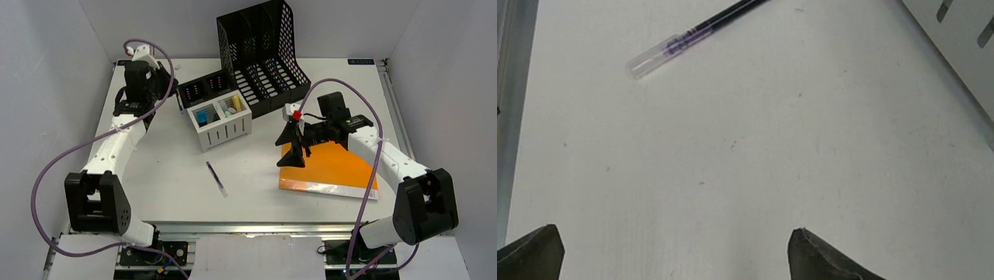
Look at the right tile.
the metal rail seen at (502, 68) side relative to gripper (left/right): left
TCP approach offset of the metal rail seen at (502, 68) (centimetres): 23.4
